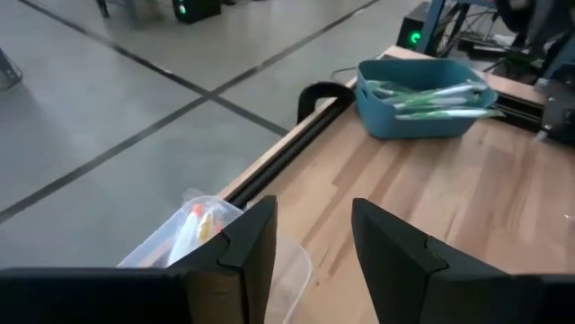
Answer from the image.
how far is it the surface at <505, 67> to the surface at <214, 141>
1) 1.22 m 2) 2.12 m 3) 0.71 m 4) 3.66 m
2
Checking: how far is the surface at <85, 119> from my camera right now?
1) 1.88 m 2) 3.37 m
1
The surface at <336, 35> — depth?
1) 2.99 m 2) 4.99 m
1
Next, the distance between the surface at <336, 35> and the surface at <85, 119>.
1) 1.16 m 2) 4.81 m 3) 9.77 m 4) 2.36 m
4
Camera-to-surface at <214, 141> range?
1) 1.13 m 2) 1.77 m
2
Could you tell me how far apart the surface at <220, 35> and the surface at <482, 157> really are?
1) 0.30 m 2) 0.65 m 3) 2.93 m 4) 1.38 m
3
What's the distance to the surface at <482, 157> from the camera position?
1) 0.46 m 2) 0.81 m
1
